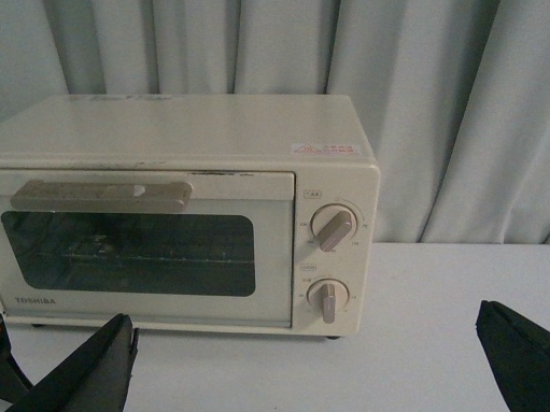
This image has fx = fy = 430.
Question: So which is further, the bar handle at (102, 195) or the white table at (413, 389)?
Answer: The white table

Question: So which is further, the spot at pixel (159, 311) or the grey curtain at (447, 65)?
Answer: The grey curtain at (447, 65)

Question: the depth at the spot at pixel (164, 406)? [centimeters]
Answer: ~36.9 cm

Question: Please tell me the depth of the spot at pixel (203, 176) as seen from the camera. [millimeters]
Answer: ~325 mm

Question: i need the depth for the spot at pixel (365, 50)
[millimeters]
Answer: ~463 mm

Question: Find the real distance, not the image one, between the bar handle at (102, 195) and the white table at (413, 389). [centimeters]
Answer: ~32.2 cm

